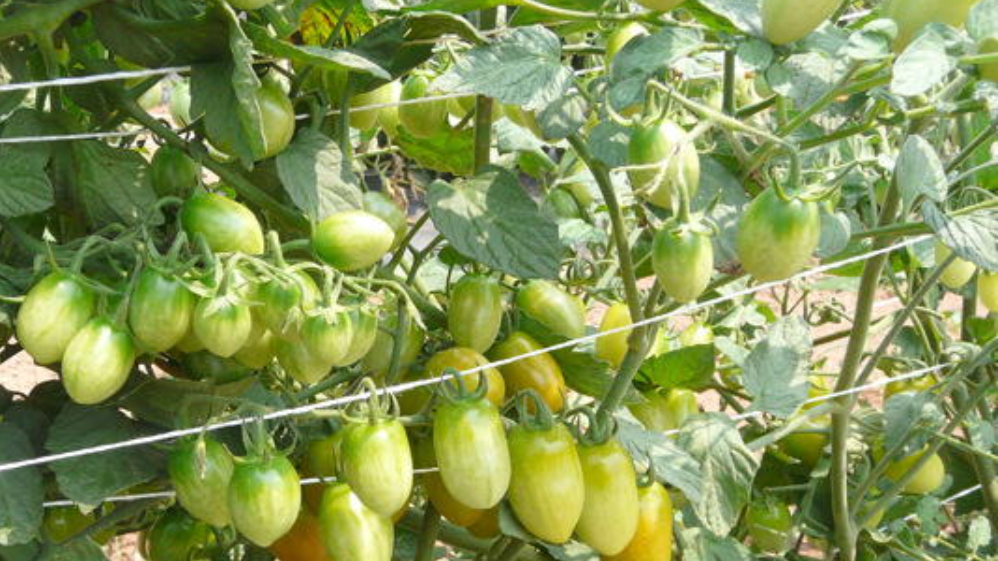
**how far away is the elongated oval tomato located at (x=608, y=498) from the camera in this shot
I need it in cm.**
60.8

